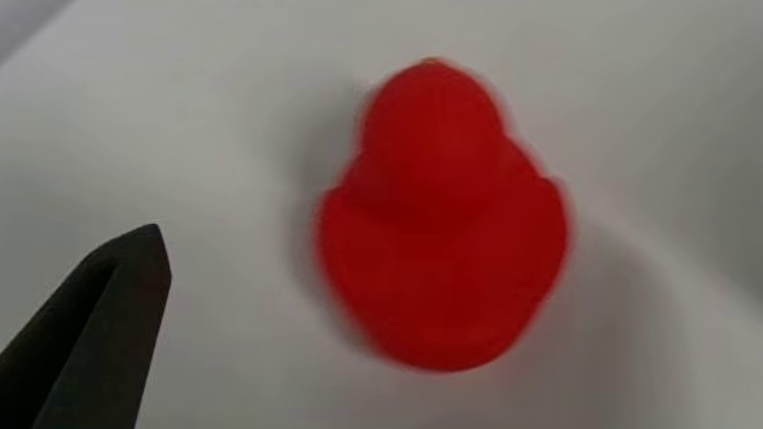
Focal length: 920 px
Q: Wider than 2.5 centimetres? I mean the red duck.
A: Yes.
